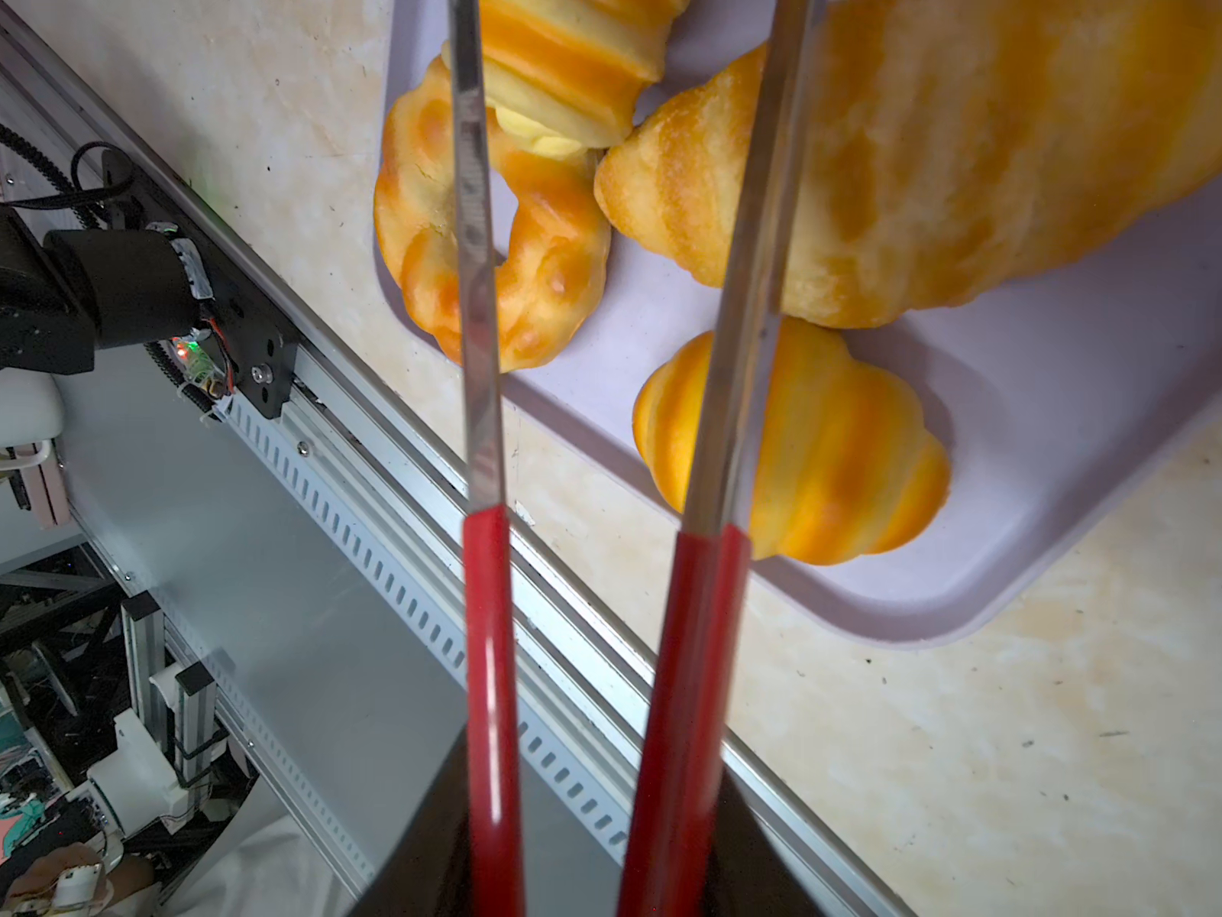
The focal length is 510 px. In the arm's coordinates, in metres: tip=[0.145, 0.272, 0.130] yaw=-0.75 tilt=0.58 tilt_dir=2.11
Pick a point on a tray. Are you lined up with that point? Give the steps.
Tray: at (1067, 377)
Going straight down, the gripper lands at: (746, 499)
Error right in the picture ≈ 0.079 m
Error up in the picture ≈ 0.053 m
Picture right, in the arm's axes = (cos(yaw), sin(yaw)) = (cos(-0.75), sin(-0.75)) = (0.732, -0.682)
Picture up, in the arm's axes = (-sin(yaw), cos(yaw)) = (0.682, 0.732)
Move = error right · picture right + error up · picture up = 0.079 · (0.732, -0.682) + 0.053 · (0.682, 0.732) = (0.094, -0.015) m
Target = tip + move = (0.145, 0.272) + (0.094, -0.015) = (0.239, 0.257) m
Distance to move = √(0.094² + (-0.015)²) = 0.095 m
Lined up (within 0.02 m)? 0.095 ≥ 0.02, so no
